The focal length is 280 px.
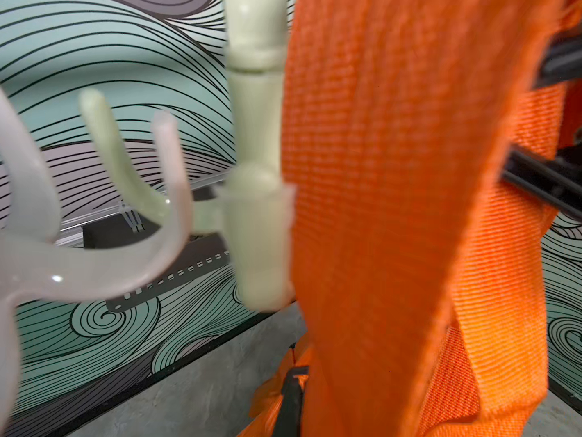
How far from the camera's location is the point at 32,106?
355 mm

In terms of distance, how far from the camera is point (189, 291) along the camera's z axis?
614 millimetres

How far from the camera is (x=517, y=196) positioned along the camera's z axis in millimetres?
97

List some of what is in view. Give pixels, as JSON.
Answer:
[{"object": "cream hook", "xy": [254, 217]}]

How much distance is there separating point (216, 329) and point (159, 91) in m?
0.53

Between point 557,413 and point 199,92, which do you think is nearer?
point 199,92

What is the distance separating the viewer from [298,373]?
22.0 centimetres

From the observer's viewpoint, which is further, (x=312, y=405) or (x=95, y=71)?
(x=95, y=71)

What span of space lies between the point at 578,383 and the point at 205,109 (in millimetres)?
940

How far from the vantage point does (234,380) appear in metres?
0.61

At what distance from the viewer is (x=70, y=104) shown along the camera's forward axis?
0.37m

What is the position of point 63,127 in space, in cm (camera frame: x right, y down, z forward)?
(-29.7, -11.1, 37.9)

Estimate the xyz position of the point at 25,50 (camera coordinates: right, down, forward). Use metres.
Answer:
(-0.299, -0.177, 0.332)

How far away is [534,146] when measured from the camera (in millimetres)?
86

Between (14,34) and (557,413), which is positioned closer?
(14,34)

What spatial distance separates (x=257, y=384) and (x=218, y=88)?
561 millimetres

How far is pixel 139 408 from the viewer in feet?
1.90

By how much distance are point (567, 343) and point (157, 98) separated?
925 mm
